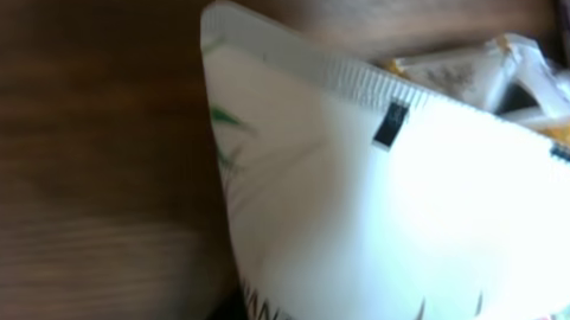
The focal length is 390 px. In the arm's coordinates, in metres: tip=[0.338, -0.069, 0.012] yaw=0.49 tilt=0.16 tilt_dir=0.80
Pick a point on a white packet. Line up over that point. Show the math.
White packet: pixel (410, 208)
Going straight down, the gripper lands at: (308, 255)
Error right in the image ≈ 0.010 m
Error up in the image ≈ 0.041 m
Image right, in the arm's axes = (cos(yaw), sin(yaw)) = (cos(0.49), sin(0.49)) = (0.882, 0.471)
Image up, in the arm's axes = (-sin(yaw), cos(yaw)) = (-0.471, 0.882)
Move = error right × image right + error up × image up = 0.010 × (0.882, 0.471) + 0.041 × (-0.471, 0.882) = (-0.010, 0.041) m
Target = tip + move = (0.338, -0.069) + (-0.010, 0.041) = (0.328, -0.028) m
Distance to move = √((-0.010)² + 0.041²) = 0.042 m
Lined up before moving (within 0.02 m)? 0.042 ≥ 0.02, so no
